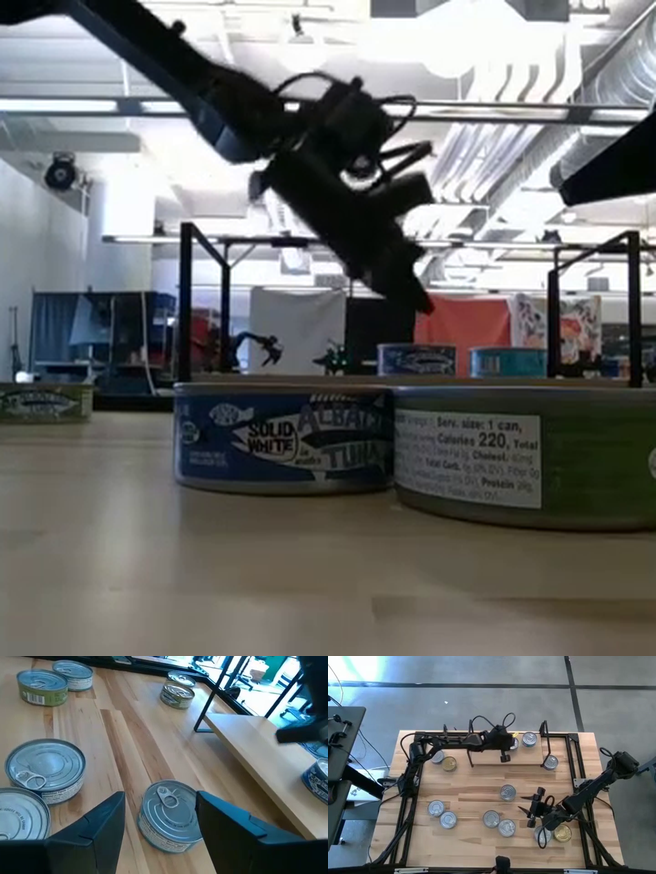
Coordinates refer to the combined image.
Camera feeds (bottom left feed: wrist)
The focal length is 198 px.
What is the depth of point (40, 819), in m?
0.185
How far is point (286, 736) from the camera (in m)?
0.238
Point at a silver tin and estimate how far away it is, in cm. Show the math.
Location: (169, 814)
Endpoints: (162, 780), (172, 853)
Apparent span = √((172 - 162)² + (853 - 780)²) = 74 px
Real span ≈ 8.8 cm
Depth = focal length × real span / apparent span = 198 × 8.8 / 74 = 23.5 cm
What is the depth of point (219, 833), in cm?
8.0
